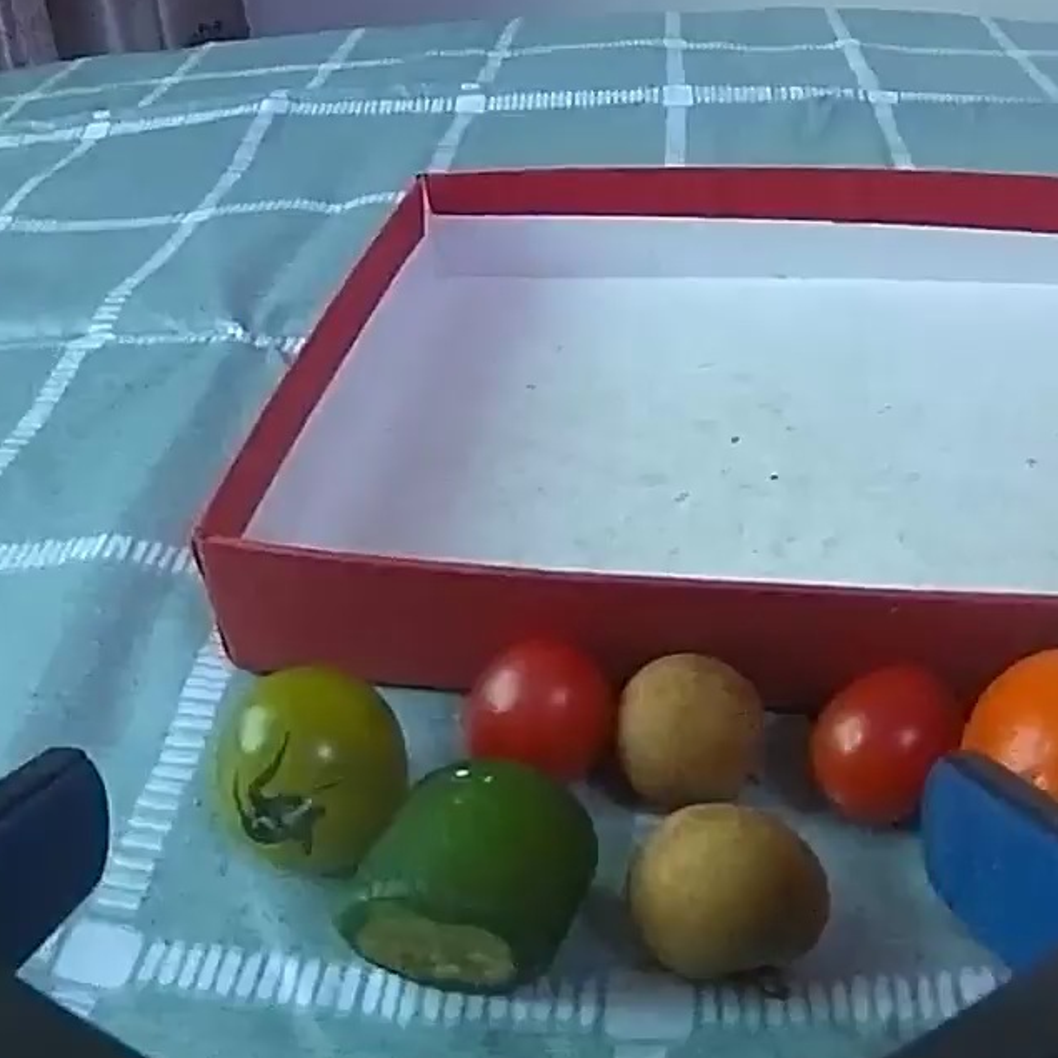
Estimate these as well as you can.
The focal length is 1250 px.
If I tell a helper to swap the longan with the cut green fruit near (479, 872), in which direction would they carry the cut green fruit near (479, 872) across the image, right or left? right
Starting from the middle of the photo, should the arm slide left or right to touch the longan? right
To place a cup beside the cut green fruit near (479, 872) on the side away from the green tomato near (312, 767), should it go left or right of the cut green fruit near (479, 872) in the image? right
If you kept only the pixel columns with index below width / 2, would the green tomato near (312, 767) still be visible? yes
